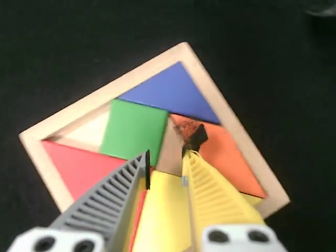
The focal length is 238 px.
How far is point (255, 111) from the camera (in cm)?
15.8
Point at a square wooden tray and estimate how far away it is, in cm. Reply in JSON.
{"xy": [229, 123], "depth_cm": 15.3}
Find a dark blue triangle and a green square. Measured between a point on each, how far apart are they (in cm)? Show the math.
Dark blue triangle: at (171, 95), depth ≈ 15.5 cm
Green square: at (133, 130), depth ≈ 14.8 cm
Offset in the image plane ≈ 3.3 cm
Depth offset = 15.5 − 14.8 = 0.7 cm
Distance = √(offset in the image plane² + depth offset²) = √(3.3² + 0.7²) = 3.4 cm
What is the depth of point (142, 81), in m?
0.156
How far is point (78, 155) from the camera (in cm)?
14.4
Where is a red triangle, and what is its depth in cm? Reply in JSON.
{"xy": [79, 165], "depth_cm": 14.3}
